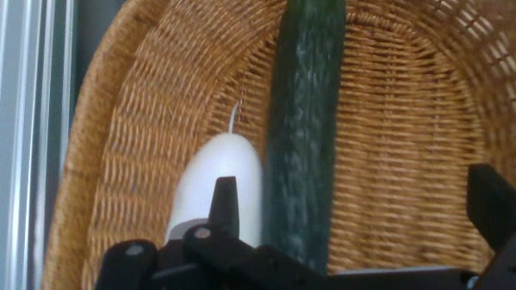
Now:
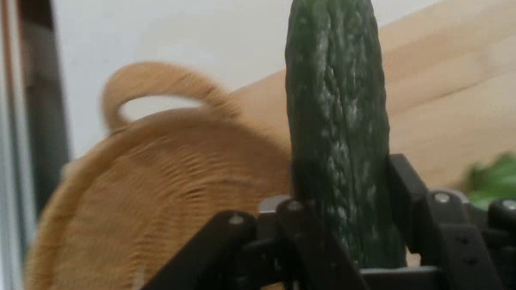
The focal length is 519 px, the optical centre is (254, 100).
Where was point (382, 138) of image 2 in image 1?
moved
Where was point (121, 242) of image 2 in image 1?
[196, 84]
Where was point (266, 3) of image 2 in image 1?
out of view
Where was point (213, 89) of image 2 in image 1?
out of view
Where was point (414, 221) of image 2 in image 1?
on the gripper
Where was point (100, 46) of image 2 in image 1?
out of view
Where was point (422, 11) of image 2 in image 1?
out of view
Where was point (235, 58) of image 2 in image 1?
out of view
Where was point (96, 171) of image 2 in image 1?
out of view
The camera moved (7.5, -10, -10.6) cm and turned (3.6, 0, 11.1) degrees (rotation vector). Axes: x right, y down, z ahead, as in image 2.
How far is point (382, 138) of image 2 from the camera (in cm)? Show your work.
Same point in image 1: it moved, so can't triangulate
Depth ≈ 17.1 cm
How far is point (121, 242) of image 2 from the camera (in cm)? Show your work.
Same point in image 1: (196, 84)
Lens distortion: small
With the camera's turn undone = (196, 84) rotated by (-3.6, 0, -11.1) degrees = (197, 128)
Shift in y = 128 - 242 = -114 px
Pixels from centre = 128 - 100 = 28 px
Depth = (focal length × move down - pixels from centre × move ahead) / shift = (519 × (-10) - 28 × (-10.6)) / (-114) = (-5190 - (-296.8)) / (-114) = -4893.2 / (-114) = 42.9 cm
